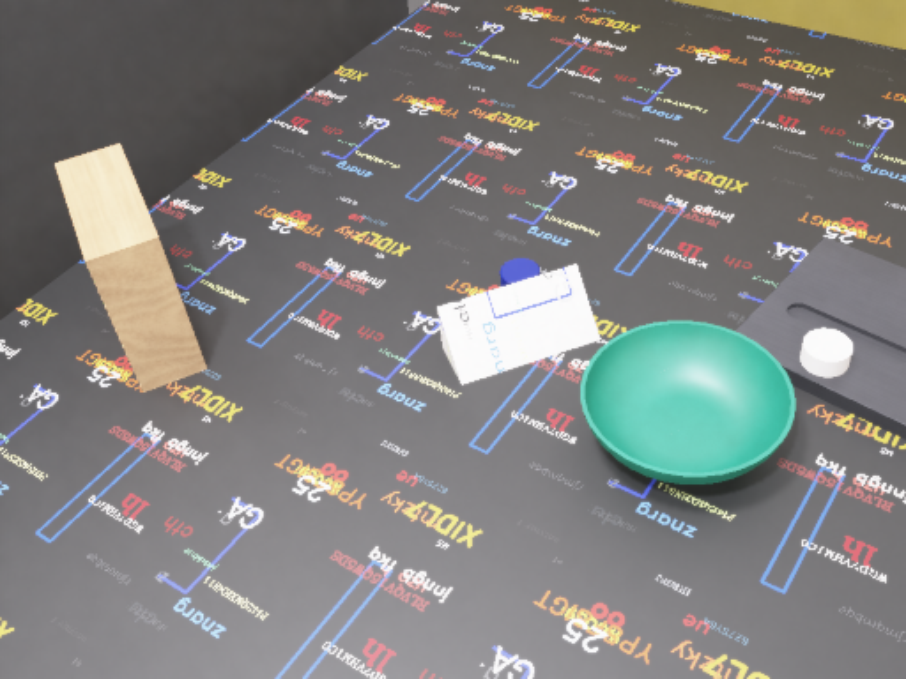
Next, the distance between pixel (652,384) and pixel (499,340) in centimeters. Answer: approximately 11.8 centimetres
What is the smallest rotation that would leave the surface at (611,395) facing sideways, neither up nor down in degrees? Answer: approximately 49°
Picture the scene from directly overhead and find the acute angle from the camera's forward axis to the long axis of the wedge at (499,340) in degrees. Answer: approximately 75°
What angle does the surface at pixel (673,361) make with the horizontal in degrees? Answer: approximately 42°
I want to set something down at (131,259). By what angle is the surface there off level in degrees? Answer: approximately 90°
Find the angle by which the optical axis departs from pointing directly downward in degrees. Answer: approximately 46°
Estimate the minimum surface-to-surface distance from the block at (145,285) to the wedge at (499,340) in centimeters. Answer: approximately 18.7 centimetres
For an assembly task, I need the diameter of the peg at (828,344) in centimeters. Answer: approximately 3.4 centimetres
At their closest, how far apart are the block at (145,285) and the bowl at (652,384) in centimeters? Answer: approximately 29.7 centimetres
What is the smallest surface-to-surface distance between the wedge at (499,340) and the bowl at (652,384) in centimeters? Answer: approximately 4.8 centimetres
